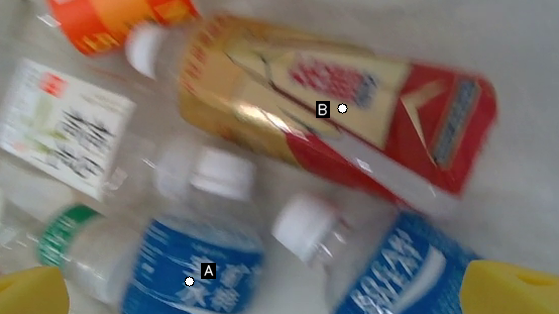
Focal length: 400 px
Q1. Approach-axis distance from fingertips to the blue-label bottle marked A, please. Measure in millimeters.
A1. 60

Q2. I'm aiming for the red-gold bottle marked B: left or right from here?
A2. right

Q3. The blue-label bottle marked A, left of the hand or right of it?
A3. left

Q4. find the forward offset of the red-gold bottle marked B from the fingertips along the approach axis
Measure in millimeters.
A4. 84

